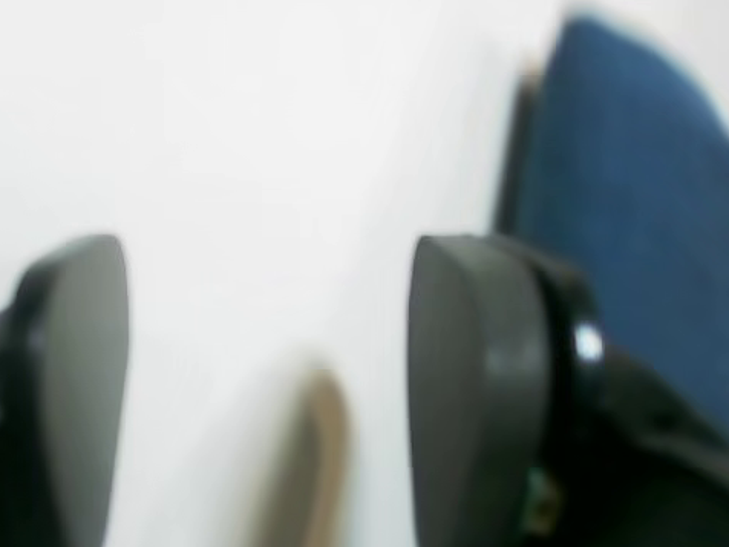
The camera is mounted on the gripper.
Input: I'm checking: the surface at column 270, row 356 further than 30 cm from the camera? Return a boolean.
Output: False
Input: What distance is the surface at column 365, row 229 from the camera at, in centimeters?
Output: The surface at column 365, row 229 sits about 14.1 cm away.
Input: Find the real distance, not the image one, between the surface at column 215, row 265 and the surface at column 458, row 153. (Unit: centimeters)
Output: roughly 5.5 cm
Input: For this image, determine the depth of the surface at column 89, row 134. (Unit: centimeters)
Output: The surface at column 89, row 134 sits about 11.0 cm away.
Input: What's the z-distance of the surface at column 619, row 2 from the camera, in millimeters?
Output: 186 mm from the camera.
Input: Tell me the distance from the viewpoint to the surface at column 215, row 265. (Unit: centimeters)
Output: About 12.2 cm.
